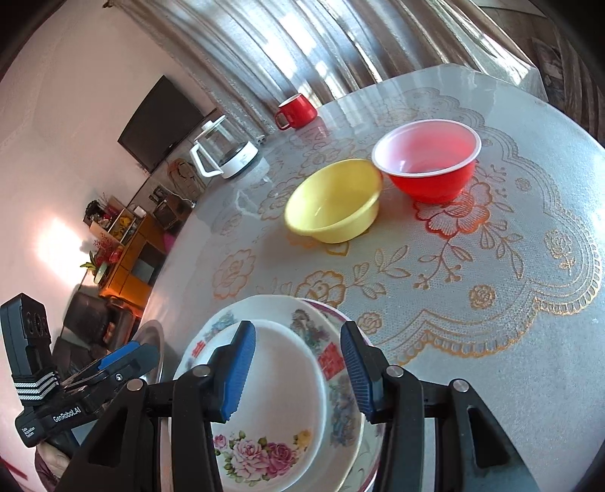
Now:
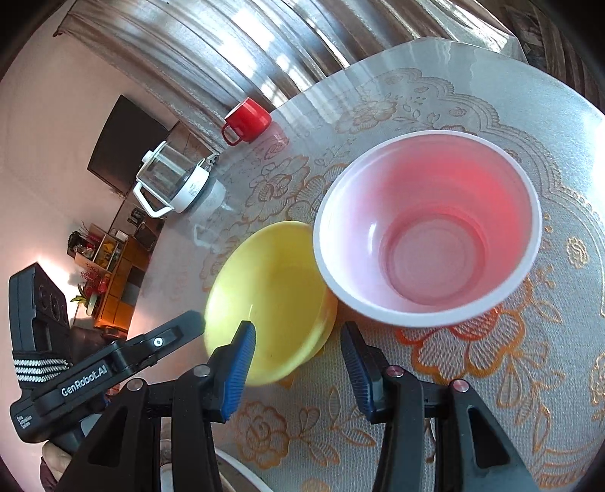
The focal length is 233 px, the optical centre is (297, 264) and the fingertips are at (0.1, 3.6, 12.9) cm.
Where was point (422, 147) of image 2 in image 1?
[432, 128]
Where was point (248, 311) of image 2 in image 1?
[316, 211]
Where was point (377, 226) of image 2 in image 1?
[404, 163]
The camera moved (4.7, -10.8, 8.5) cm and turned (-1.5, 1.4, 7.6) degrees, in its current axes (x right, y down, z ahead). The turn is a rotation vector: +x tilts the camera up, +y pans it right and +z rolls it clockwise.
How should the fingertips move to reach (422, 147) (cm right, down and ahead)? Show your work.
Match in image 1: (432, 128)
Lens distortion: too large to triangulate
Estimated depth ≈ 11.2 cm
Right of the camera ≈ 7.5 cm
Down from the camera ≈ -7.0 cm
From the fingertips = (right, down, depth) - fingertips = (7.5, -7.0, 11.2) - (0.1, 3.6, 12.9) = (7.4, -10.6, -1.7) cm
Would the fingertips close on that exact spot? no
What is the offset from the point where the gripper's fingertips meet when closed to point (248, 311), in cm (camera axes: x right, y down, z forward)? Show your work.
Match in image 1: (316, 211)
Lens distortion: small
Without the rotation = (316, 211) rotated by (1.5, -1.4, -7.6) degrees = (303, 203)
Parallax in y = 203 - 311 = -108 px
Pixels from centre = 203 - 264 = -61 px
Depth = (focal length × move down - pixels from centre × move ahead) / parallax = (233 × (-10.8) - (-61) × 8.5) / (-108) = (-2516.4 - (-518.5)) / (-108) = -1997.9 / (-108) = 18.5 cm
Right of the camera = (x - centre x) × depth / focal length = (248 - 297) × 18.5 / 233 = -3.9 cm
Down from the camera = (y - centre y) × depth / focal length = (311 - 264) × 18.5 / 233 = 3.7 cm
From the fingertips = (right, down, depth) - fingertips = (-3.9, 3.7, 18.5) - (0.1, 3.6, 12.9) = (-4.0, 0.1, 5.6) cm
Would the fingertips close on that exact spot? no
